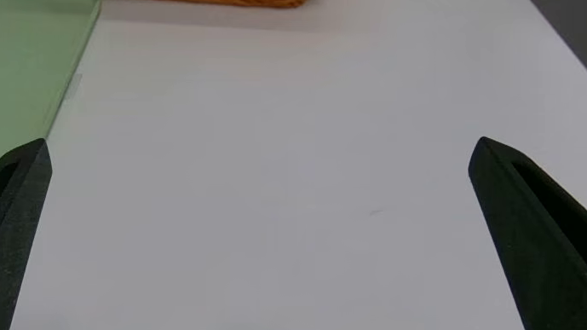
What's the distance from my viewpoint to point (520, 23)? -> 53.6 centimeters.
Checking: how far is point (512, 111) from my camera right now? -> 42.5 centimeters.
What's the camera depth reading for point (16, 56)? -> 38.6 centimeters.
